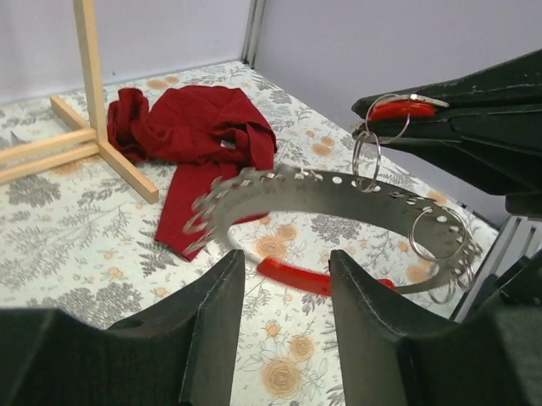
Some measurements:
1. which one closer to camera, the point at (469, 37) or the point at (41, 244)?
point at (41, 244)
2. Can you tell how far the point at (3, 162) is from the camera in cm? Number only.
46.3
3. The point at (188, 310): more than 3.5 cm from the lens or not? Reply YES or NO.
YES
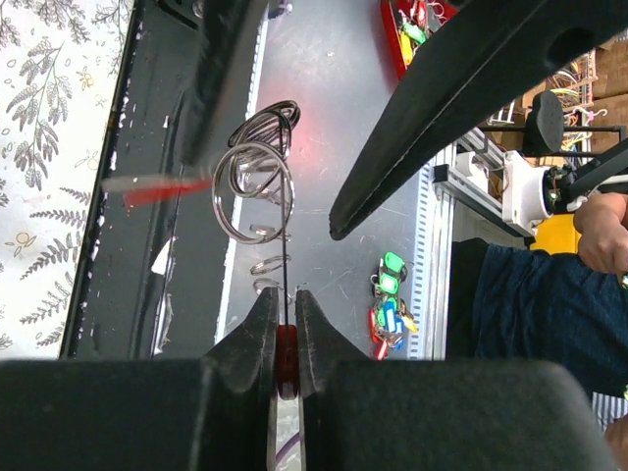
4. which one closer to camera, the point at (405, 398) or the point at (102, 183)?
point at (405, 398)
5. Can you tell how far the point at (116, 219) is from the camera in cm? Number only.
32.4
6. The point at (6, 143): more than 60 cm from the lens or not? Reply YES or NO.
NO
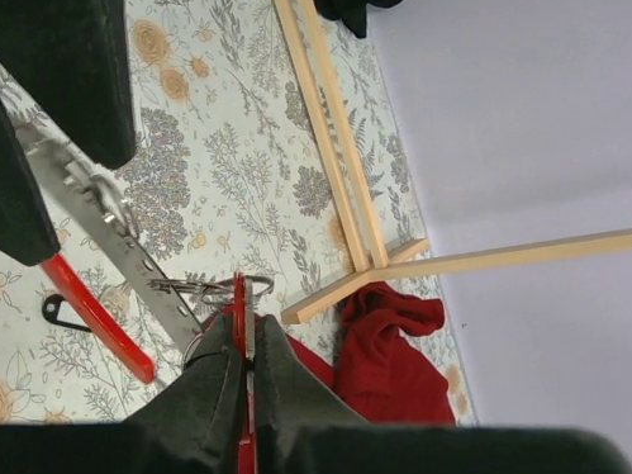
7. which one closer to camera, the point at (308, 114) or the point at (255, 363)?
point at (255, 363)
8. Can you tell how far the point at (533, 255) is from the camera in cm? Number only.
50.3
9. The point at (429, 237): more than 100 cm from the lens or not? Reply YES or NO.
NO
